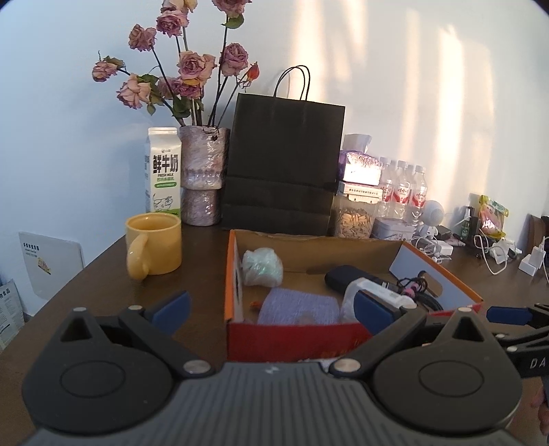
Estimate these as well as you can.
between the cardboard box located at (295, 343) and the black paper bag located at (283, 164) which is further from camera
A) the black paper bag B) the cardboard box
A) the black paper bag
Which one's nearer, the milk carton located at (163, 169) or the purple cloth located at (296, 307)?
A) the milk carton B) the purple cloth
B) the purple cloth
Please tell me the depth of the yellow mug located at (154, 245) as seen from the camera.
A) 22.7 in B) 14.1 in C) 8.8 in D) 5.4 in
B) 14.1 in
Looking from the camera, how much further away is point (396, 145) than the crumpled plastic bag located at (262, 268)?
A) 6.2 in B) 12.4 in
B) 12.4 in
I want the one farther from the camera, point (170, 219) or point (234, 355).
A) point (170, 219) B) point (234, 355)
A) point (170, 219)
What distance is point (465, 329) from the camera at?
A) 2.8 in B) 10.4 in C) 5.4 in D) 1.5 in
A) 2.8 in
